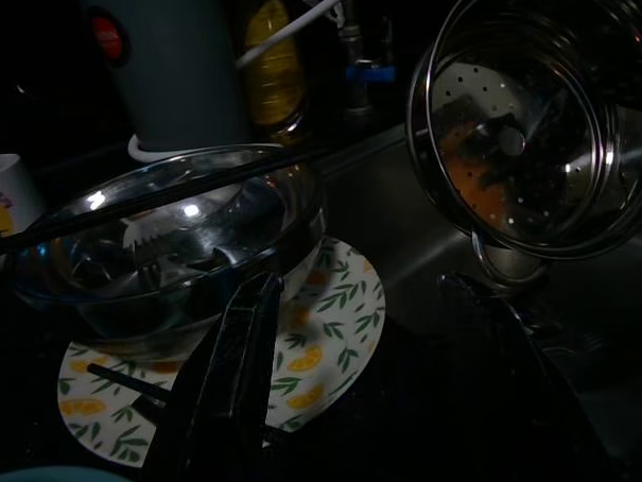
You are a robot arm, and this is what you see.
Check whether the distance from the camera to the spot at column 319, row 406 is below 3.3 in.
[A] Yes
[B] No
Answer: B
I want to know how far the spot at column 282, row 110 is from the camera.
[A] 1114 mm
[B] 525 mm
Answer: B
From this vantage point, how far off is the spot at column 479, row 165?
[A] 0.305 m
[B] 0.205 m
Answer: A
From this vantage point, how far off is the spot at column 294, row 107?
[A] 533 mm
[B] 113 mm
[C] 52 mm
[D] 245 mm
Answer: A
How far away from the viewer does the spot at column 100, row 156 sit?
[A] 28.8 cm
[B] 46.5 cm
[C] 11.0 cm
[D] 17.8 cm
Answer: B
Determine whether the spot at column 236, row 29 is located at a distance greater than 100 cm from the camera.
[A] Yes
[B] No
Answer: B
